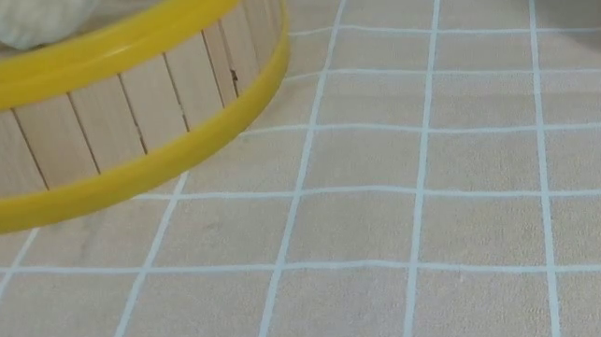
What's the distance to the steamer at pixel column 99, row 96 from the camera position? 32 cm
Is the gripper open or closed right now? Can't tell; no gripper is clearly visible.
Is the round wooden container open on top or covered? It looks open at the top, with something pale visible inside.
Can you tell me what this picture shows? A round container with pale wooden slats and yellow bands, holding something whitish, sits on a beige surface with a grid of white lines.
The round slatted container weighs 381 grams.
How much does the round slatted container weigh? It weighs 381 grams.
